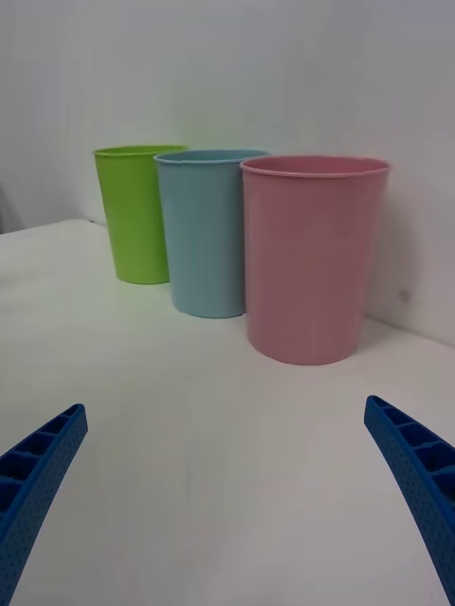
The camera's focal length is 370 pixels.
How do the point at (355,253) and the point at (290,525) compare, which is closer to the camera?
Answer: The point at (290,525).
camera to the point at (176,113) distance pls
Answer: About 0.682 m.
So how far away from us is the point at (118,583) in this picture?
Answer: About 0.241 m.
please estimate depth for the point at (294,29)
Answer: About 0.481 m.
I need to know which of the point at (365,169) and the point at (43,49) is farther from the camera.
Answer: The point at (43,49).
